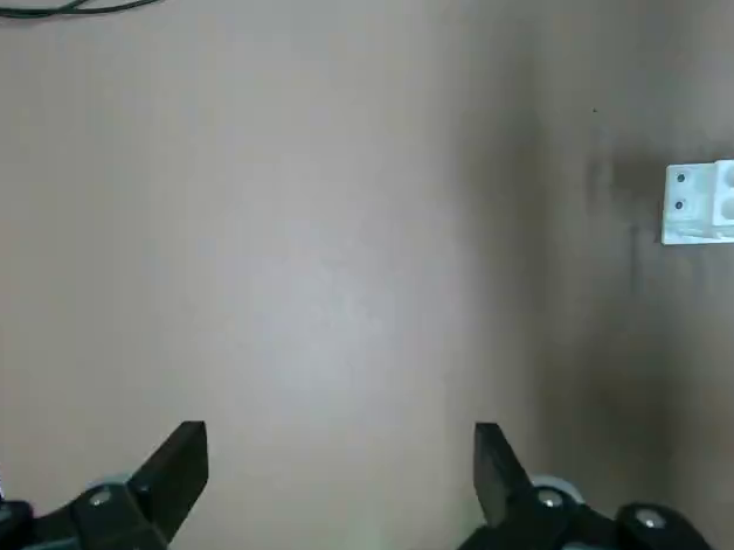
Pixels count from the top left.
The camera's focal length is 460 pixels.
The spot at pixel (686,311) lies at roughly 23.4 inches from the camera.
A straight line from the spot at pixel (410,340) to the spot at pixel (181,433) would be 20.3 inches long.
The segment joining the spot at pixel (686,311) and the spot at pixel (284,136) has a length of 22.8 inches.
The distance from the camera to the spot at pixel (284,136) minus the distance to the spot at pixel (181,433) comes out to 18.2 inches.
Measured point to point, the spot at pixel (187,327) and the spot at pixel (34,307) are 9.2 inches apart.
The spot at pixel (410,340) sits 24.7 inches from the camera.
The spot at pixel (411,98) has a depth from the camera of 22.5 inches.
